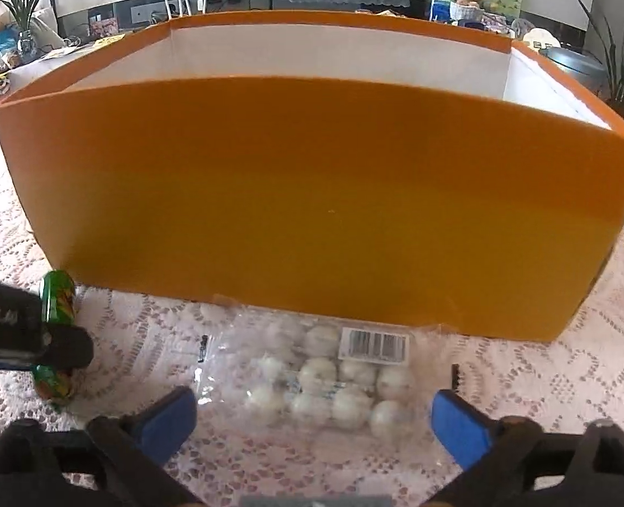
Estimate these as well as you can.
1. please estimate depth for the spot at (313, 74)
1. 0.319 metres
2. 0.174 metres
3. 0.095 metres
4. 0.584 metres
1
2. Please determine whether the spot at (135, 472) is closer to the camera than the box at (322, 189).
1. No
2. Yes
2
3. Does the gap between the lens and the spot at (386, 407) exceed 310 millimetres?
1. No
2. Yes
1
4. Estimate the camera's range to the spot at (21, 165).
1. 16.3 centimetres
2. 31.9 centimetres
1
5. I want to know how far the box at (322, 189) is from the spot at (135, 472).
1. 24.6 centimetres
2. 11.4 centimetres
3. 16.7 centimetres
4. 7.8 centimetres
2
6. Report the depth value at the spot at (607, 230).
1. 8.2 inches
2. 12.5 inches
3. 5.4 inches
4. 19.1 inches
3
